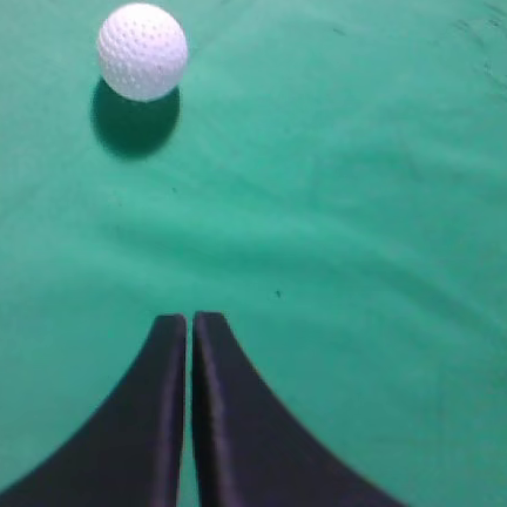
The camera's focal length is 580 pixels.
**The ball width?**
3.6 cm.

